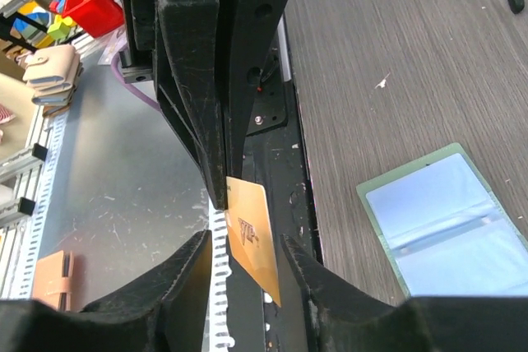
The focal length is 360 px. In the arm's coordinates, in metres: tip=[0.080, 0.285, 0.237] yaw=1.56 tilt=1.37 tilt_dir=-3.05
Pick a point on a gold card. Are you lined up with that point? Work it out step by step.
Gold card: pixel (250, 236)
Going straight down, the gripper lands at: (352, 313)
Error right in the picture: about -0.007 m
Error up in the picture: about 0.011 m
Picture right, in the arm's axes = (cos(yaw), sin(yaw)) = (cos(1.56), sin(1.56)) = (0.011, 1.000)
Picture up, in the arm's axes = (-sin(yaw), cos(yaw)) = (-1.000, 0.011)
Move = error right * picture right + error up * picture up = -0.007 * (0.011, 1.000) + 0.011 * (-1.000, 0.011) = (-0.011, -0.007) m
Goal = tip + move = (0.080, 0.285) + (-0.011, -0.007) = (0.069, 0.278) m
Distance to move = sqrt((-0.011)^2 + (-0.007)^2) = 0.013 m
Lined up (within 0.02 m)? 0.013 < 0.02, so yes
